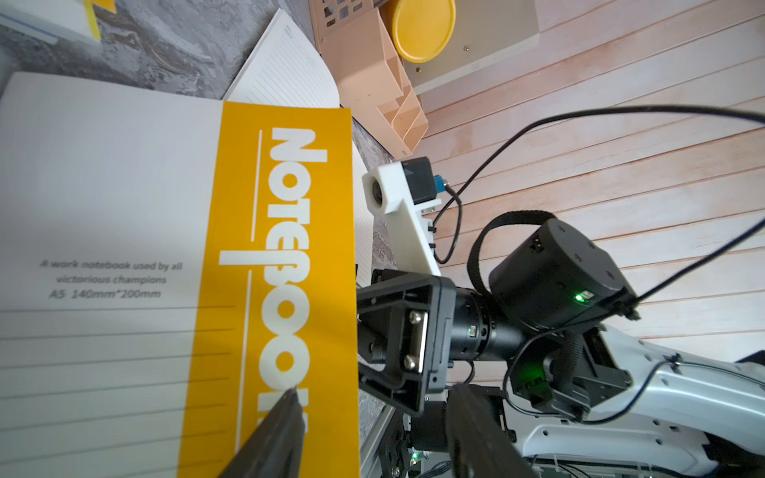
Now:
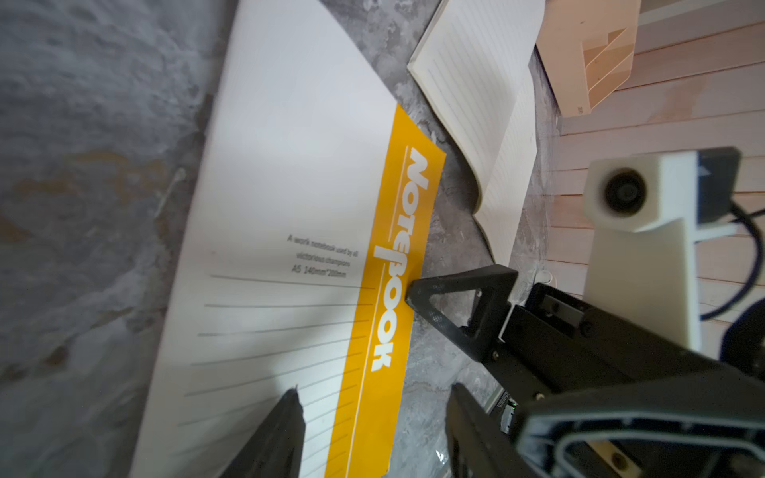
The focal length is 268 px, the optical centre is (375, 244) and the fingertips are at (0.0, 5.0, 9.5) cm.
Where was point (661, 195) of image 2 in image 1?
[384, 188]
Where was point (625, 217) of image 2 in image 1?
[381, 205]
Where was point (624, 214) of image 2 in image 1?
[380, 204]
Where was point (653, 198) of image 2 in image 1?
[382, 191]
